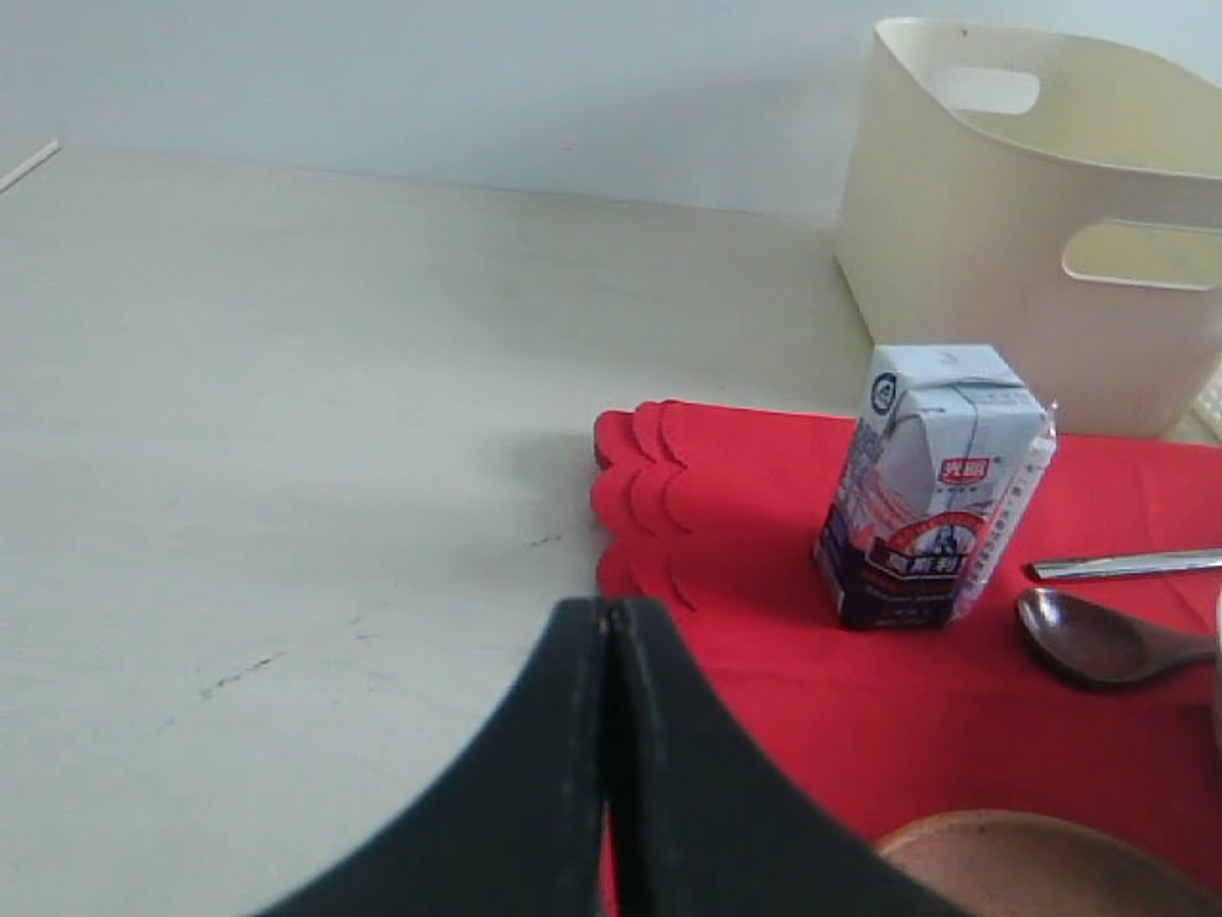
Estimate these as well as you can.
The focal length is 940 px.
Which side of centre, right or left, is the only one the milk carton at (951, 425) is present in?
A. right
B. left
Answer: A
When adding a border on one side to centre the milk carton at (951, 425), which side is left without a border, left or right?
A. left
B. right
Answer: A
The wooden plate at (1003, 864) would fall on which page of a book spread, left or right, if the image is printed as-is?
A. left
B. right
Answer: B
